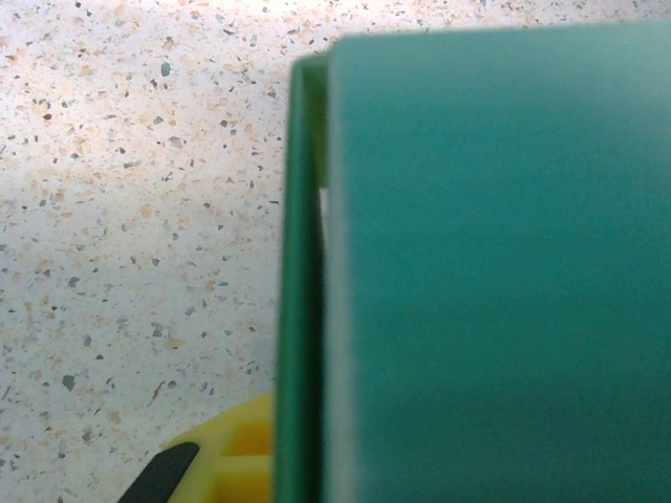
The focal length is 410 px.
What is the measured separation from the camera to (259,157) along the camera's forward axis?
0.14 meters

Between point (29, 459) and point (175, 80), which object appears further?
point (175, 80)

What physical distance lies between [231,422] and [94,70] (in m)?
0.13

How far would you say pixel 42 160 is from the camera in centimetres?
13.0

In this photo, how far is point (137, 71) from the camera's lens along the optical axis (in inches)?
5.53

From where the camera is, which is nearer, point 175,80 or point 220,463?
point 220,463

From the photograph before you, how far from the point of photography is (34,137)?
0.431ft

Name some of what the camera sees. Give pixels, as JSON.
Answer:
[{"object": "green panel", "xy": [493, 274]}]

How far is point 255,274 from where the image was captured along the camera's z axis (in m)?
0.13

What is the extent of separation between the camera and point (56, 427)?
11.1cm

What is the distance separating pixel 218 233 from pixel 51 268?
0.165 ft

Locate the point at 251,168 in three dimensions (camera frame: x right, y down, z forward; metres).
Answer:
(-0.028, -0.027, 0.135)

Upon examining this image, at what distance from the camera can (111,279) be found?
0.12 m

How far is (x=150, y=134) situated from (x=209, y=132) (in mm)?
19

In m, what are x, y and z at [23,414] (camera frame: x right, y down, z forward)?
(-0.086, 0.045, 0.111)

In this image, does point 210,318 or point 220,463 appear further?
point 210,318

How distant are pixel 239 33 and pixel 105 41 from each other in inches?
1.84

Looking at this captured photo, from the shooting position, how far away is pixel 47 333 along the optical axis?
117mm
